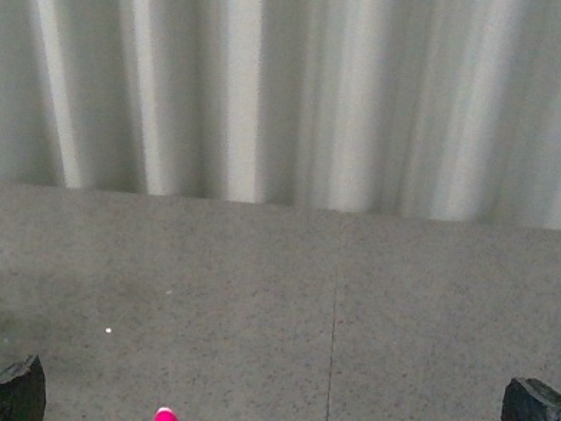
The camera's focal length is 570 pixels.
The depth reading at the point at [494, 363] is 456 millimeters.
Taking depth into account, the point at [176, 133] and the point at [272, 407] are 401 millimeters apart.
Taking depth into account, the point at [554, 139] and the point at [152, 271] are 452 millimeters apart.
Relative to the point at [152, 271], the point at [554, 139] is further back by 99 millimeters.
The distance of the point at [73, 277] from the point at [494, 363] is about 381 millimeters.
